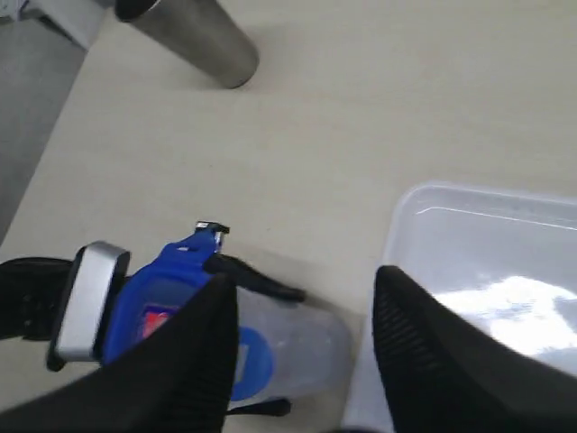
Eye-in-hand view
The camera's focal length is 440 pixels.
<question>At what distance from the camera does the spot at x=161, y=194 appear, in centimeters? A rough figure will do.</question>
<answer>approx. 54 cm</answer>
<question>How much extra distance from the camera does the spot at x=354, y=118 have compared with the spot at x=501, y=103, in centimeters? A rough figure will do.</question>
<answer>approx. 7 cm</answer>
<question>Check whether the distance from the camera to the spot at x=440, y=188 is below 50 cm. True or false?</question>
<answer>true</answer>
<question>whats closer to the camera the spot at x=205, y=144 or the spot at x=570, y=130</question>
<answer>the spot at x=570, y=130</answer>
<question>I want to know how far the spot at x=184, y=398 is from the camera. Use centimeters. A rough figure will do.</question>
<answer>approx. 6 cm</answer>
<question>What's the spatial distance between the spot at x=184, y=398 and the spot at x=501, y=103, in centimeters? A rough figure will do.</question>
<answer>approx. 37 cm</answer>
